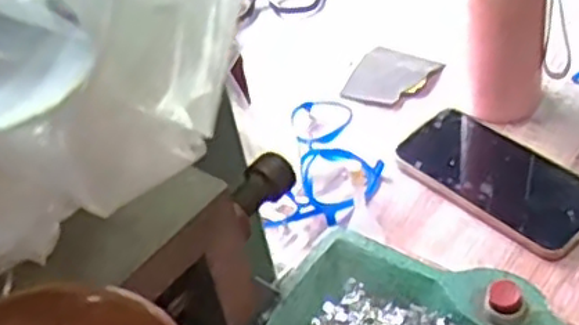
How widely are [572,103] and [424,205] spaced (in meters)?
0.169

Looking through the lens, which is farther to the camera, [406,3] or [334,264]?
[406,3]

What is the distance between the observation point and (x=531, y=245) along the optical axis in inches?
21.31

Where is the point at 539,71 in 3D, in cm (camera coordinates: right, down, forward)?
(20.6, -7.5, 63.2)

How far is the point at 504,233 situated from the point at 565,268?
50 mm

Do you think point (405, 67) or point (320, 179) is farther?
point (405, 67)

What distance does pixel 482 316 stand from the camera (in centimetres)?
42.6

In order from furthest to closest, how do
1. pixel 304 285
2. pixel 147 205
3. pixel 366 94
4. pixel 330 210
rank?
pixel 366 94, pixel 330 210, pixel 304 285, pixel 147 205

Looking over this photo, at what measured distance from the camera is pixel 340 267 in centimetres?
47.7

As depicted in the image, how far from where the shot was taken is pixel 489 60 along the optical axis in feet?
2.006

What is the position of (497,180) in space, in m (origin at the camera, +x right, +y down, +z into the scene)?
(0.158, 0.014, 0.584)

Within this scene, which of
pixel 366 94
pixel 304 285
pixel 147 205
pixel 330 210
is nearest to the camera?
pixel 147 205

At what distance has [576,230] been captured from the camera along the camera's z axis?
549 mm

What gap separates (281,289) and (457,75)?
1.061ft

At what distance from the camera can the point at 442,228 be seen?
0.578 metres

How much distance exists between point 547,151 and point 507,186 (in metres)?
0.058

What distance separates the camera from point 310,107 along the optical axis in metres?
0.687

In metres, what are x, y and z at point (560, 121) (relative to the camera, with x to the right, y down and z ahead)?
(0.223, -0.034, 0.629)

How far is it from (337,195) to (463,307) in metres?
0.182

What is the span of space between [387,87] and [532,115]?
5.11 inches

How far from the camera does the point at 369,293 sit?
18.28 inches

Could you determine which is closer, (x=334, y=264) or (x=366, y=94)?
(x=334, y=264)

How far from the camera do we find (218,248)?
181 mm
